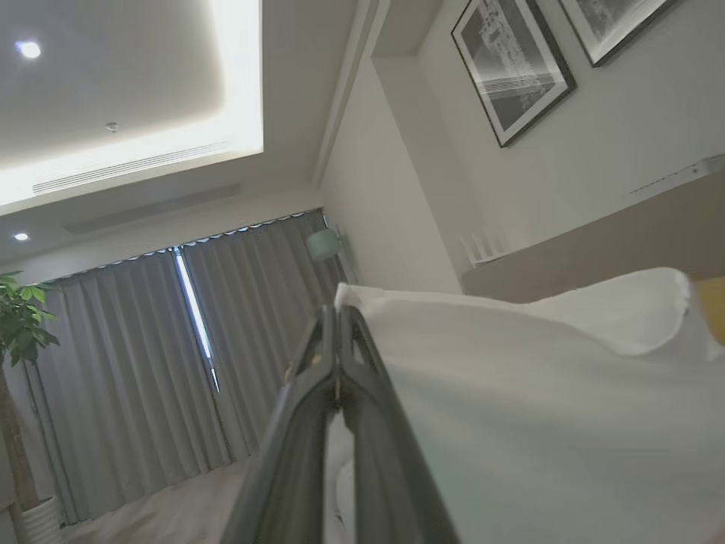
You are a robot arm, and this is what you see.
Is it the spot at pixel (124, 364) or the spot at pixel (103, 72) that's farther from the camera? spot at pixel (124, 364)
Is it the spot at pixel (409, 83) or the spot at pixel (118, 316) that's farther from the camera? spot at pixel (118, 316)
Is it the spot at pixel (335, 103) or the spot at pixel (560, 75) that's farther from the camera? spot at pixel (335, 103)
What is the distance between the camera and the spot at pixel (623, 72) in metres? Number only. 1.2
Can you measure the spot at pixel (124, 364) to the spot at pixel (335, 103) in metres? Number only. 2.7
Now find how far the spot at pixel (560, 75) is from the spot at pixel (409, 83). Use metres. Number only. 0.9
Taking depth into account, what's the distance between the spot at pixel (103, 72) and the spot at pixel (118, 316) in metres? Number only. 2.0
